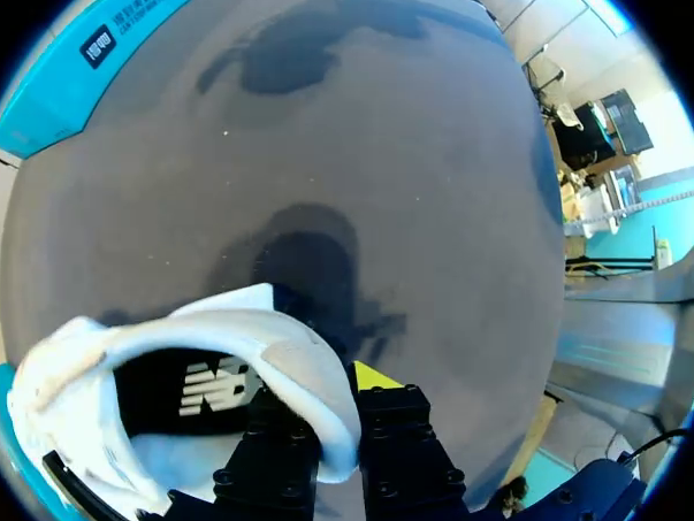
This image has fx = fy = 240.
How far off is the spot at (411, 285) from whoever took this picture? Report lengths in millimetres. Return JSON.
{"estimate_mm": 180}
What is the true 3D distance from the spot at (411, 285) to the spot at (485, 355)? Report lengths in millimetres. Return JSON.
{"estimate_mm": 107}
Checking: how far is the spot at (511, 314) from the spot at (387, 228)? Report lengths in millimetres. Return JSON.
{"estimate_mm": 155}
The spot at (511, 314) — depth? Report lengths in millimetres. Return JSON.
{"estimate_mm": 198}
